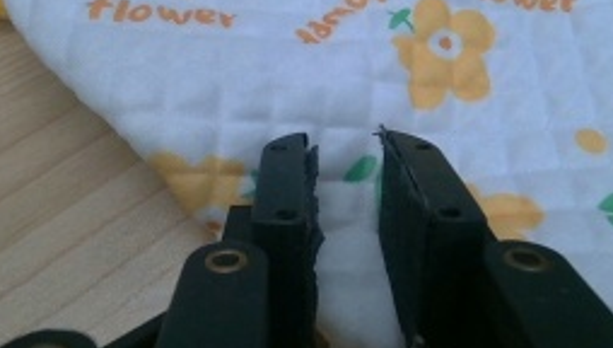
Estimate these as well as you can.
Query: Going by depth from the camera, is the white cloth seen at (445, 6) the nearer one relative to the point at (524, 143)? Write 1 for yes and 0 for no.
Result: 0
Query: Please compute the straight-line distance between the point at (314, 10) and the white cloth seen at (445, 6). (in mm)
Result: 35
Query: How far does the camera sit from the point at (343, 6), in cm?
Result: 12.0
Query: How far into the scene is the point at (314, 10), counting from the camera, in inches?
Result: 4.5
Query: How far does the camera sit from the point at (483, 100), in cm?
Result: 10.6
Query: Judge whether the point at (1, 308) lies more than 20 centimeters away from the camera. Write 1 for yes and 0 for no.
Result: 0
